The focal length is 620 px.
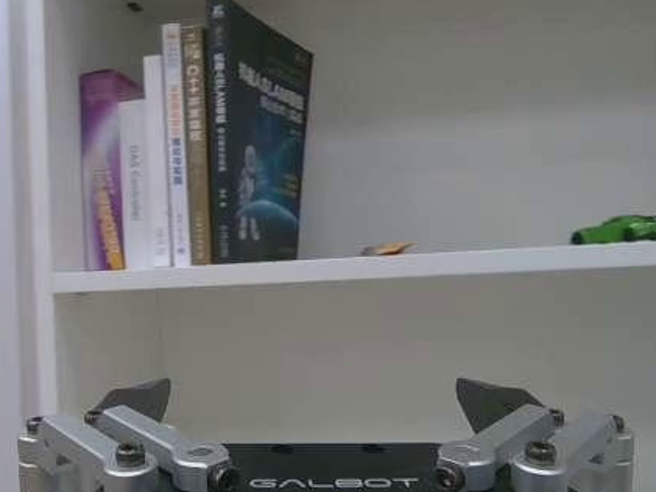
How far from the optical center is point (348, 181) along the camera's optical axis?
74.6cm

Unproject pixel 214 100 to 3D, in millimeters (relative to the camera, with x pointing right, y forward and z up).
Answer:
(-109, 579, 139)

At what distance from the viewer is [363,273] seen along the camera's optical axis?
505 millimetres

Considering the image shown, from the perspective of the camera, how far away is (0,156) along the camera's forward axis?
81.5 cm

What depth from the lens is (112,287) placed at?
1.759ft

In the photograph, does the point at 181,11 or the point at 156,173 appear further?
the point at 181,11

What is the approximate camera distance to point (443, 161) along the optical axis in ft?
2.40

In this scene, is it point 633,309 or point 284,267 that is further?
point 633,309

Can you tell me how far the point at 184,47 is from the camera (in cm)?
58.5

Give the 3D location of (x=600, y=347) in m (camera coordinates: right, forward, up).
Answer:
(0.304, 0.708, -0.115)

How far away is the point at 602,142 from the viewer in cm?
70.9

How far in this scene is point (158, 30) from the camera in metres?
0.78

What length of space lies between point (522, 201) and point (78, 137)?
491mm

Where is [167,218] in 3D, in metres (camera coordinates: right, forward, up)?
(-0.155, 0.583, 0.026)

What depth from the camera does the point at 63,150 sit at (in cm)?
57.4

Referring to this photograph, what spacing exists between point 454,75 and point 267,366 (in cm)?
41.6

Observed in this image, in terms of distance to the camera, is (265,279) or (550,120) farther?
(550,120)

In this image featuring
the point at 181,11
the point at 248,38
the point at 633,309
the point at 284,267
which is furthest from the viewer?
the point at 181,11

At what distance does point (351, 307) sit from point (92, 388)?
310mm

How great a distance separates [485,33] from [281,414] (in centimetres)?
51.6

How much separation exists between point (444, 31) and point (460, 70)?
5.0 cm

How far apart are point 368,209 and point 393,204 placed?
0.03 metres

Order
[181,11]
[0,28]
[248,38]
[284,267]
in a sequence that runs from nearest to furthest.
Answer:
[284,267] < [248,38] < [181,11] < [0,28]
